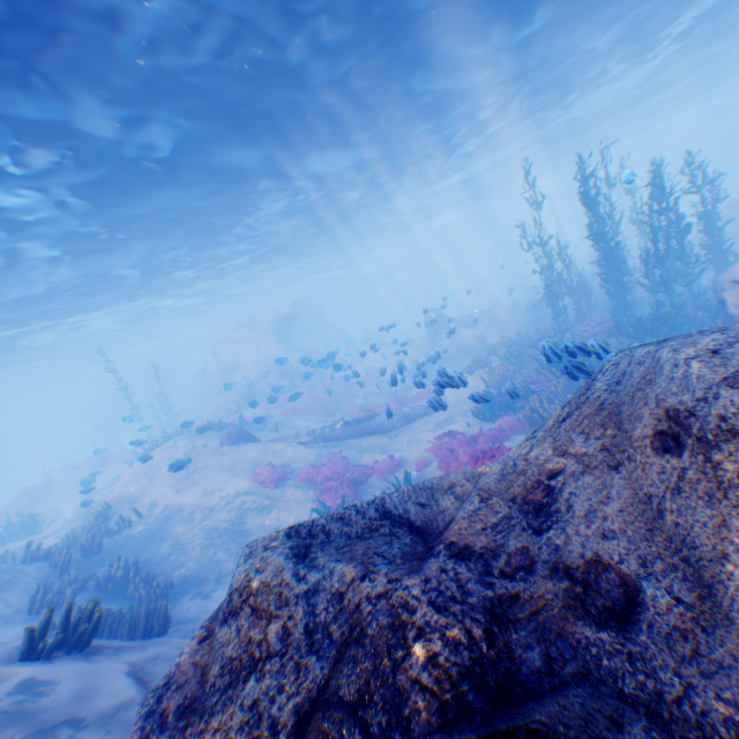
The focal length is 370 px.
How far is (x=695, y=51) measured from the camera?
23109 mm

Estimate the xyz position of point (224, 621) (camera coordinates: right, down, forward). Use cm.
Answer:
(-117, 203, 297)

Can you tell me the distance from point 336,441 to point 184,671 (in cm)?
1419

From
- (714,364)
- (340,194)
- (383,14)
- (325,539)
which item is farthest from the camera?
(340,194)

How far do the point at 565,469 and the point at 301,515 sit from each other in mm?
10462

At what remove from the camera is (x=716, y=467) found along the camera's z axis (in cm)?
241

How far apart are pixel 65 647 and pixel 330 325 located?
42.6m

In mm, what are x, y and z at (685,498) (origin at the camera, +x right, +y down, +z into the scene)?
(2148, 876, 2514)

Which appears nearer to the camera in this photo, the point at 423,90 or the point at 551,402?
the point at 551,402

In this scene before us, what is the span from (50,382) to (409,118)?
64804 millimetres

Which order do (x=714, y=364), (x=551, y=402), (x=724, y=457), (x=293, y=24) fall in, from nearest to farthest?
(x=724, y=457), (x=714, y=364), (x=293, y=24), (x=551, y=402)

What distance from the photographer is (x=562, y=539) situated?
110 inches

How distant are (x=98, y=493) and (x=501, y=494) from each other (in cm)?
2445

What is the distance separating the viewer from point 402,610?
8.48ft

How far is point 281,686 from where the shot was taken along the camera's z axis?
96.5 inches

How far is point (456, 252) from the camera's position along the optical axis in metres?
70.7

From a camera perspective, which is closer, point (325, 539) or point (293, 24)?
point (325, 539)

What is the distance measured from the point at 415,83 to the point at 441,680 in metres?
17.5

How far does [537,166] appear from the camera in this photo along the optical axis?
39.7 meters

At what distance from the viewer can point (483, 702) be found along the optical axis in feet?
6.87

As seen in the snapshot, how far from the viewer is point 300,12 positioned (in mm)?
8945

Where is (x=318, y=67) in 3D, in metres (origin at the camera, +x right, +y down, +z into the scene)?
(-1.54, -9.07, 11.10)

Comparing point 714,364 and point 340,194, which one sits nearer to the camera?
point 714,364
